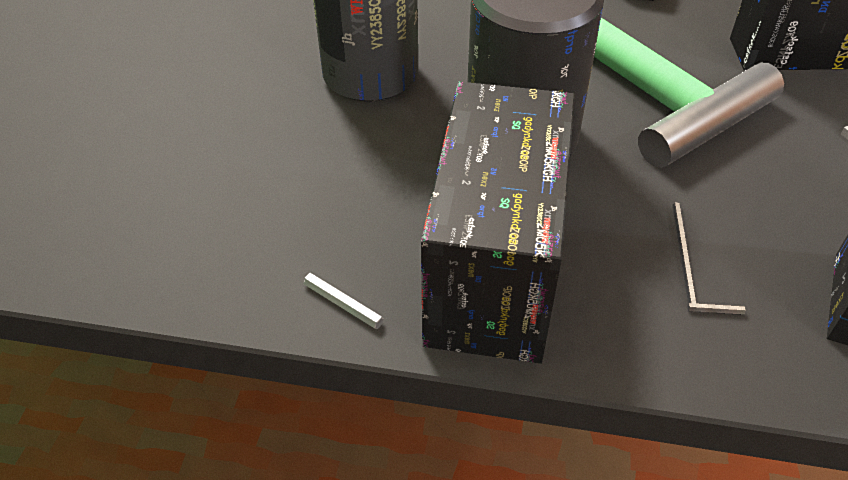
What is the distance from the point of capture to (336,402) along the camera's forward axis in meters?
1.172

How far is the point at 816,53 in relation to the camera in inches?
22.41

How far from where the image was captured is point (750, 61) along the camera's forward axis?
1.882 feet

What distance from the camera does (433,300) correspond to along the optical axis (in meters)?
0.396

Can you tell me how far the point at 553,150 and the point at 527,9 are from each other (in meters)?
0.089

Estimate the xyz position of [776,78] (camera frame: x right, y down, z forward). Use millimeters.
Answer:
(232, -106, 537)

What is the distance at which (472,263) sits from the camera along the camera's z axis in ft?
1.212

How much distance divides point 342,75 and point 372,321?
190mm

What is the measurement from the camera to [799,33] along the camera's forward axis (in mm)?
556

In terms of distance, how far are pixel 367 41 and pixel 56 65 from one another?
0.242 m

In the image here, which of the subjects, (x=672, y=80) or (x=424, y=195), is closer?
(x=424, y=195)

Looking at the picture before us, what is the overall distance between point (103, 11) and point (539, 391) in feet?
1.501

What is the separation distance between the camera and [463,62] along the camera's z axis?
0.589 metres

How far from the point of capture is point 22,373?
3.960 ft

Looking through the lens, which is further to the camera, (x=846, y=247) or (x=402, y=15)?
(x=402, y=15)

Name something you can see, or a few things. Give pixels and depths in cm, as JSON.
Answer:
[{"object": "hammer", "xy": [684, 96], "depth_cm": 53.0}, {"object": "hex key", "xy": [689, 276], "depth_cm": 45.3}]

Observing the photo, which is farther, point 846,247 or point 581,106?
point 581,106

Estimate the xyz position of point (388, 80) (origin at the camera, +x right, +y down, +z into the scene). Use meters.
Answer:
(-0.024, -0.106, 0.544)
